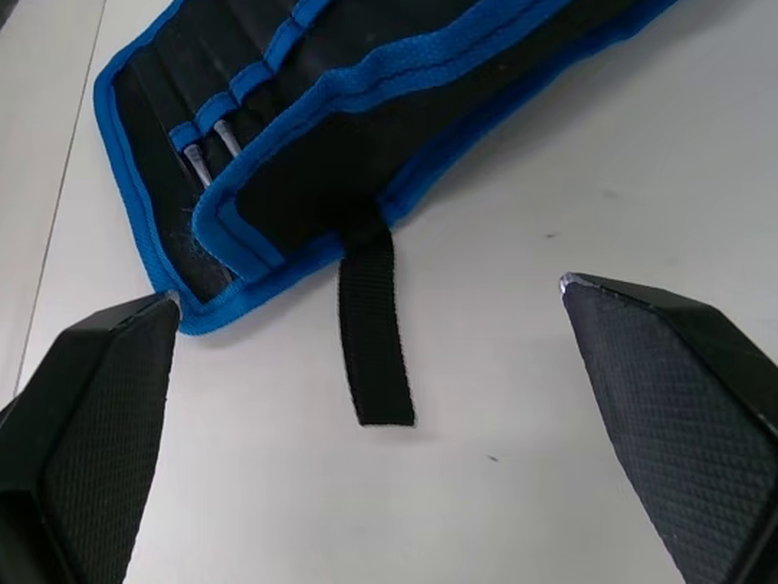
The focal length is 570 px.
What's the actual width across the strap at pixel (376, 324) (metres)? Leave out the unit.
0.016
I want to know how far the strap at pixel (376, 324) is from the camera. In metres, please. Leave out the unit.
0.157
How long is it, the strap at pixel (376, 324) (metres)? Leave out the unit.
0.051
